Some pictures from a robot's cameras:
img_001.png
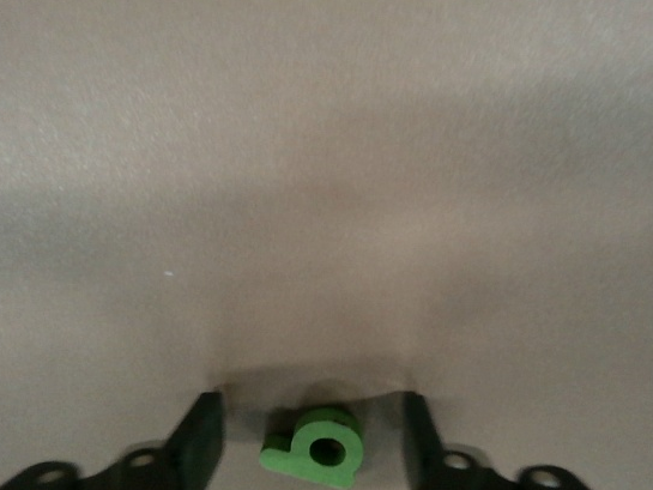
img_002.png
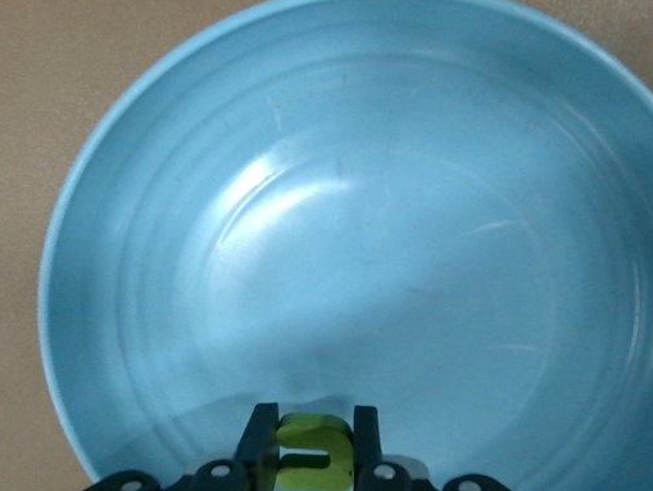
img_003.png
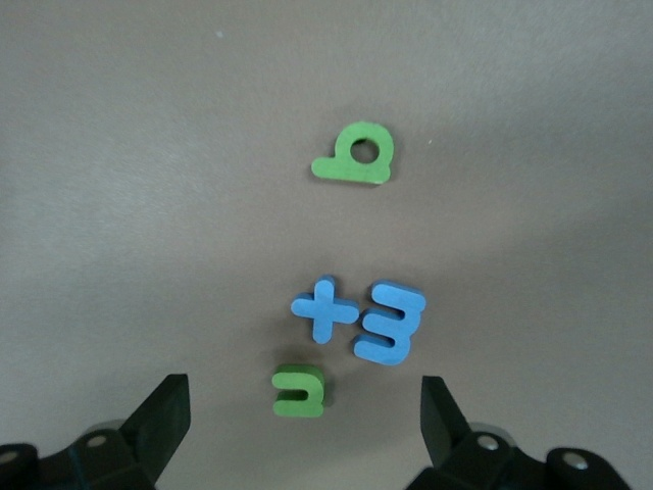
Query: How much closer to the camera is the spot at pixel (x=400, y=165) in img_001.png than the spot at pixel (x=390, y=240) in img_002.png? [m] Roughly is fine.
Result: 0.02 meters
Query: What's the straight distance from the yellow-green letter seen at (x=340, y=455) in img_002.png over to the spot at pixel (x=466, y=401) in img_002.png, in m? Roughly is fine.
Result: Roughly 0.05 meters
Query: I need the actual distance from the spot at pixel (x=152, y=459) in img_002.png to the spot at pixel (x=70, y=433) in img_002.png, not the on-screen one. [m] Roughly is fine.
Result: Roughly 0.03 meters
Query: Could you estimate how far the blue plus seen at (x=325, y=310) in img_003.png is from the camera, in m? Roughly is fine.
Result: Roughly 0.17 meters
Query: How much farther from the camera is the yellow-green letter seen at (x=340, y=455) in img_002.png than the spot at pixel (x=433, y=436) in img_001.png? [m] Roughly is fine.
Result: 0.02 meters
